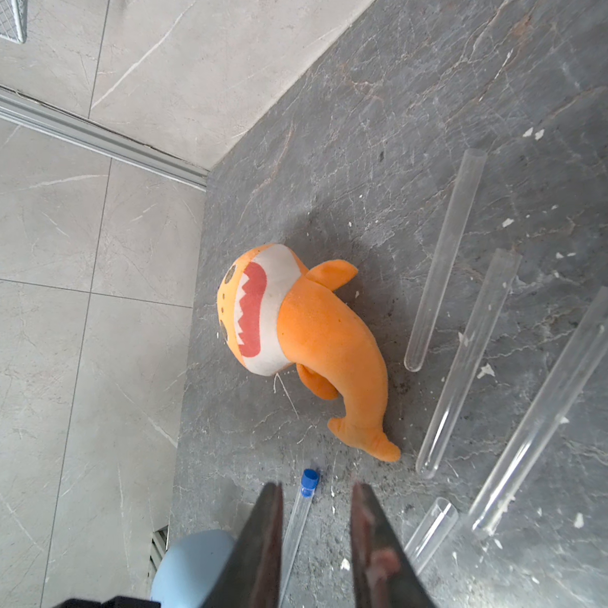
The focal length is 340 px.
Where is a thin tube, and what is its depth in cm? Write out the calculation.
Pixel: (502, 270)
Endpoints: (423, 477), (509, 252)
Apparent size = √((509 - 423)² + (477 - 252)²) = 241 px
Physical size ≈ 15.2 cm
Distance = focal length · physical size / apparent size = 340 · 15.2 / 241 = 21.4 cm
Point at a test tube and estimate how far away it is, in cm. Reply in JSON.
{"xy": [475, 157], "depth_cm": 24.0}
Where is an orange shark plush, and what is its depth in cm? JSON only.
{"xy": [288, 323], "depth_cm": 28.2}
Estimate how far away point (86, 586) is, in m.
0.613
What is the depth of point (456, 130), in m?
0.256
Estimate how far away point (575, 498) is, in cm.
17.4
